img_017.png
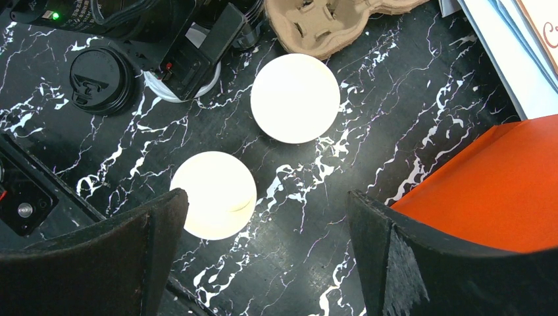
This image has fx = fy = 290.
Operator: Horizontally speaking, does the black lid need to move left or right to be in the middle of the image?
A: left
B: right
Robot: B: right
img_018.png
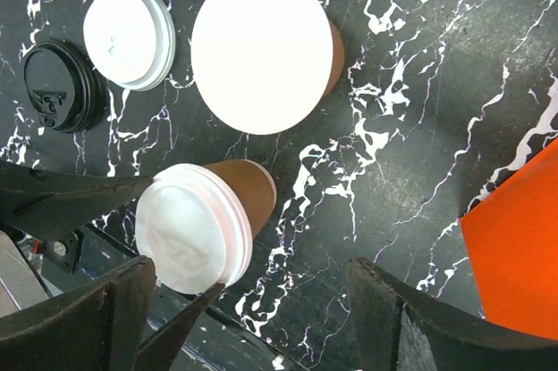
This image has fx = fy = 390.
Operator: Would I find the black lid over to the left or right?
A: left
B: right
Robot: A: left
